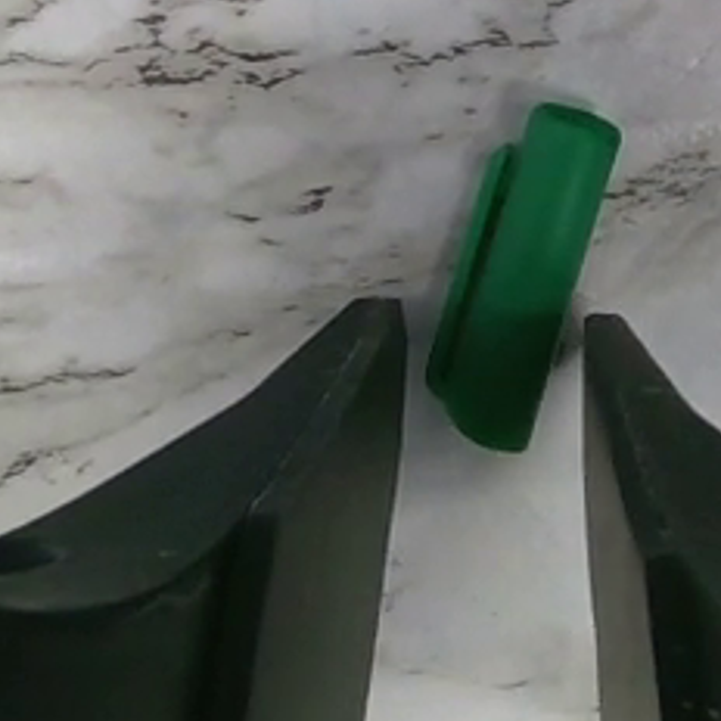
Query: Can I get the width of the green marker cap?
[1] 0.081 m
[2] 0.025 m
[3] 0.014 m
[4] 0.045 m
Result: 3
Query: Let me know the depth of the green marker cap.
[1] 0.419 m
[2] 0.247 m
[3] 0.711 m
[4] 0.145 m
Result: 4
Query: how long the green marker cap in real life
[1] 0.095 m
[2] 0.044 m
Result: 2
